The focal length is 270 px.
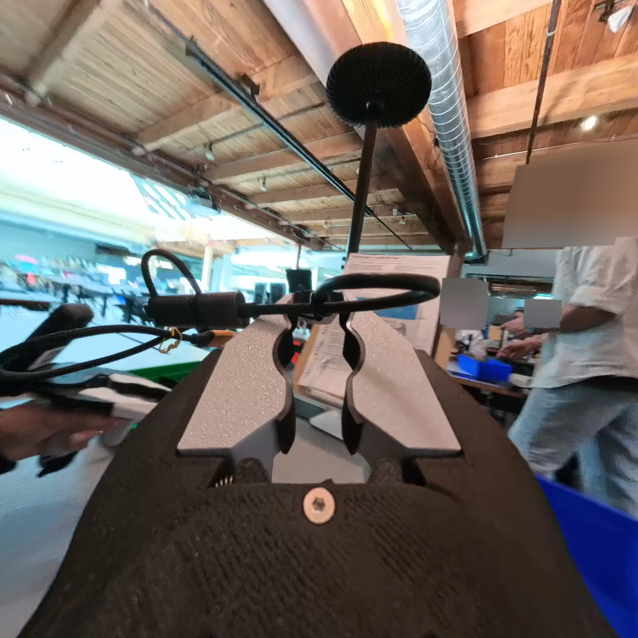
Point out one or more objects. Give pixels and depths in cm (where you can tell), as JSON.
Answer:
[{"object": "dark cylindrical hub", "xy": [196, 309], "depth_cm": 12.7}, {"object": "thin black cable", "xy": [379, 290]}]

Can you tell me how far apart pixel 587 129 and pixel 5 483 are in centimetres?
465.1

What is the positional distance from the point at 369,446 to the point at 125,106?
18.293 feet

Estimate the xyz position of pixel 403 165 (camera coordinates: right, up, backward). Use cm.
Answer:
(99.9, 181.4, -317.4)

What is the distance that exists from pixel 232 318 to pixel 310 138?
4.669 m

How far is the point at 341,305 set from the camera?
0.112 metres

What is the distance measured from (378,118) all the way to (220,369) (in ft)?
4.300

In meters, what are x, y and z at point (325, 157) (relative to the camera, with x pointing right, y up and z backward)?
(0.099, 2.358, -3.896)

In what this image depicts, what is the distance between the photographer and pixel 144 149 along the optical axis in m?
4.301

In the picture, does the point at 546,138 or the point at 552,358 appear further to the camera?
the point at 546,138

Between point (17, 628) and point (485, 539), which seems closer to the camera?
point (485, 539)

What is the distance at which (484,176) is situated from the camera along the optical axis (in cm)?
385.9

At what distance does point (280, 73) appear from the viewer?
2.726m

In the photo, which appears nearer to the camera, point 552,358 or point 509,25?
point 552,358

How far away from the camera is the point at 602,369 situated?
2.864ft

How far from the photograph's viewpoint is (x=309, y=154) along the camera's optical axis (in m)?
3.656

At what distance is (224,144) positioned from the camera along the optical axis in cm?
443.3

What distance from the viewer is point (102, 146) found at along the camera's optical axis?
4.308 m
